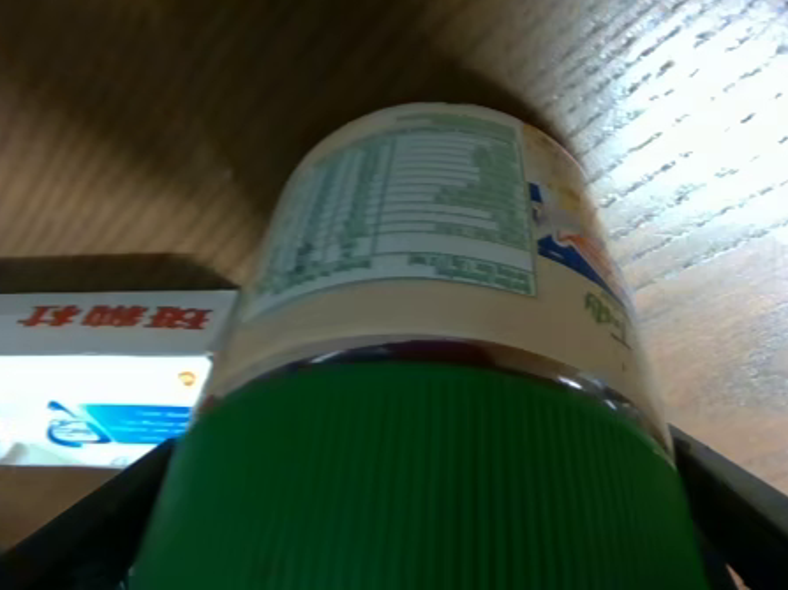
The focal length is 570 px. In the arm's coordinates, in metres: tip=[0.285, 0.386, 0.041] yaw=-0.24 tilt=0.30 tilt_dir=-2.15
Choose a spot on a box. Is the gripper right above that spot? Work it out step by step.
Box: pixel (0, 379)
Where the gripper would land: (429, 273)
Gap right in the picture ≈ -0.098 m
Gap up in the picture ≈ -0.019 m
Picture right, in the arm's axes = (cos(yaw), sin(yaw)) = (cos(-0.24), sin(-0.24)) = (0.971, -0.238)
Picture up, in the arm's axes = (-sin(yaw), cos(yaw)) = (0.238, 0.971)
Move = gap right × picture right + gap up × picture up = -0.098 × (0.971, -0.238) + (-0.019) × (0.238, 0.971) = (-0.100, 0.005) m
New position = tip + move = (0.285, 0.386) + (-0.100, 0.005) = (0.185, 0.391) m
Distance to move = √((-0.100)² + 0.005²) = 0.100 m
Lined up (within 0.02 m)? 0.100 ≥ 0.02, so no
